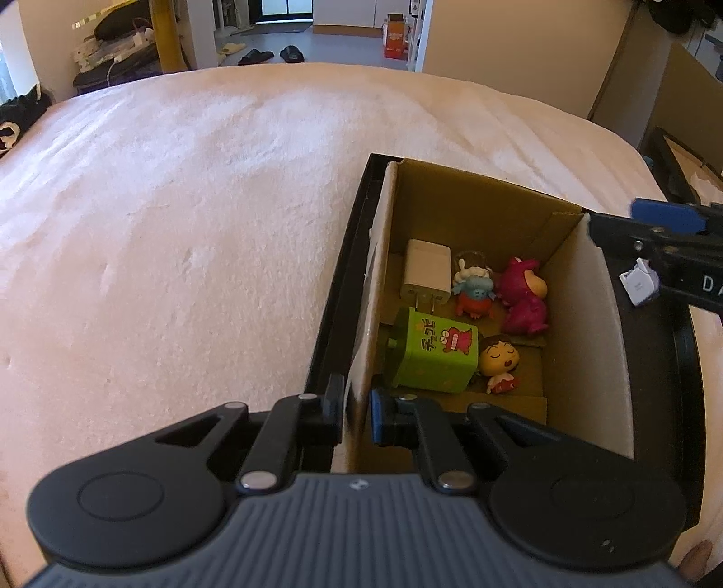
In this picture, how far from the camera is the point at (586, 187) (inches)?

Approx. 16.0 inches

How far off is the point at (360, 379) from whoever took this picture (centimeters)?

Approx. 13.9 centimeters

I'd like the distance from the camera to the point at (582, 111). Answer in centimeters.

Approx. 128.1 centimeters

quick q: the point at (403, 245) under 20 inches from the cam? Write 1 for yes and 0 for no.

1

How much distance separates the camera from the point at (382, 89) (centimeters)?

Approx. 50.7 centimeters

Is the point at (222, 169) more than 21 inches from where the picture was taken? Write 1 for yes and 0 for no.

0

